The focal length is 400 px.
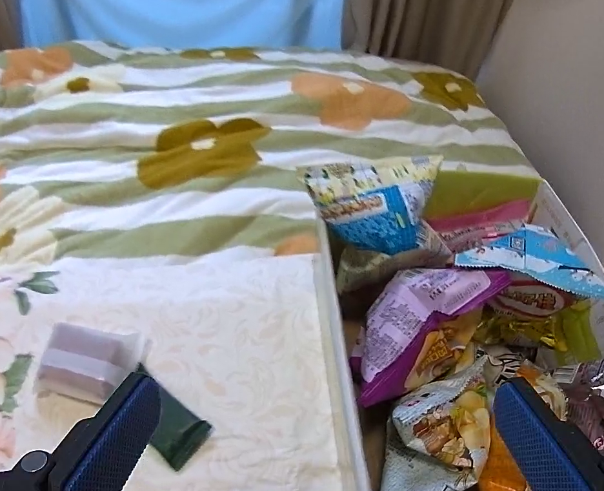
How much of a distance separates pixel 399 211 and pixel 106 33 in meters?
1.43

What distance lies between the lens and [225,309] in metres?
0.39

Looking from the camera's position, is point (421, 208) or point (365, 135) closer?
point (421, 208)

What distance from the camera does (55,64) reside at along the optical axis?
936 mm

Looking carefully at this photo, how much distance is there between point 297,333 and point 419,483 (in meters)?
0.19

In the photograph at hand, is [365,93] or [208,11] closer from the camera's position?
[365,93]

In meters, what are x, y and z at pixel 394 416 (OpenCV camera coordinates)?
(0.059, 0.110, 0.236)

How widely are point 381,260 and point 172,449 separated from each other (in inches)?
9.25

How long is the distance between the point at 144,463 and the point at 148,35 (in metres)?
1.42

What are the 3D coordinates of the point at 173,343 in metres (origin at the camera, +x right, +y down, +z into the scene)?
(-0.124, 0.092, 0.360)

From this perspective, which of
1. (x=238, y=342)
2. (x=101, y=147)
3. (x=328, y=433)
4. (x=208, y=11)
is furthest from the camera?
(x=208, y=11)

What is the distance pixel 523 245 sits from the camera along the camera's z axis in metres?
0.27

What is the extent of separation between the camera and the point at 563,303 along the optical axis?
0.810ft

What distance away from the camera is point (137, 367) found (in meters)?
0.34

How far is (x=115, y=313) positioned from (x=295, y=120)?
0.64 meters

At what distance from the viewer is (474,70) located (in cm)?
126.9

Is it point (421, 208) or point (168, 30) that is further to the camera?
point (168, 30)

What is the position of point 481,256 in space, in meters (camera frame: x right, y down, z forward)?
(0.126, 0.006, 0.260)

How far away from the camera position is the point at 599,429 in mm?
213

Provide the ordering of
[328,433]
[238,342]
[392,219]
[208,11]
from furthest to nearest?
1. [208,11]
2. [238,342]
3. [328,433]
4. [392,219]

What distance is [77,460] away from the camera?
6.8cm

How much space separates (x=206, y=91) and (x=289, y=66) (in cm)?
24.8

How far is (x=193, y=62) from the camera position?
1.02 meters
